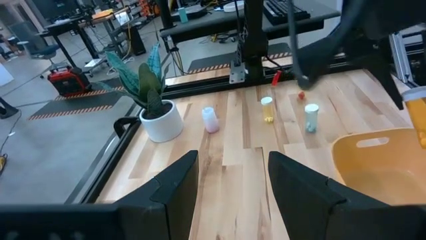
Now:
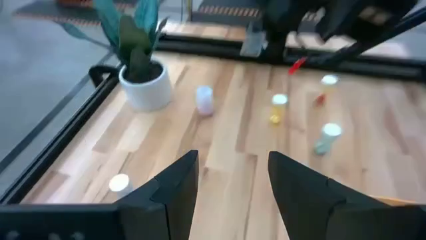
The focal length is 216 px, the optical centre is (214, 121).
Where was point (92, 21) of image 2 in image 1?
[99, 105]
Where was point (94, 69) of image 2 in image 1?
[117, 122]
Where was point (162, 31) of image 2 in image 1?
[164, 85]
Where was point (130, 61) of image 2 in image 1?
[147, 102]
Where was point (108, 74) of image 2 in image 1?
[128, 124]
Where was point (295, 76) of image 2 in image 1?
[277, 87]
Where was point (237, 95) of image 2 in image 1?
[235, 111]
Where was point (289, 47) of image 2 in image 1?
[266, 69]
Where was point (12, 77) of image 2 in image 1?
[35, 170]
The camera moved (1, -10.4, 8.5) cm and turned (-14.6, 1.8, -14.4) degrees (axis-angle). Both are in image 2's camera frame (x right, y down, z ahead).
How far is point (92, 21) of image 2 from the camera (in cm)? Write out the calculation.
In image 1: (99, 105)
Lens distortion: small
Corrected for the turn = (99, 105) rotated by (14.6, -1.8, 14.4) degrees = (97, 15)
Shift in y = 15 - 21 = -6 px, too small to triangulate
Depth by eye ≈ 252.1 cm
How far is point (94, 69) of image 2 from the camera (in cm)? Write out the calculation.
In image 1: (117, 122)
Lens distortion: small
Corrected for the turn = (117, 122) rotated by (14.6, -1.8, 14.4) degrees = (114, 39)
Shift in y = 39 - 69 = -30 px
Pixels from centre = 39 - 121 = -82 px
Depth = (focal length * move down - pixels from centre * move ahead) / shift = (216 * (-10.4) - (-82) * 8.5) / (-30) = (-2246.4 - (-697)) / (-30) = -1549.4 / (-30) = 51.6 cm
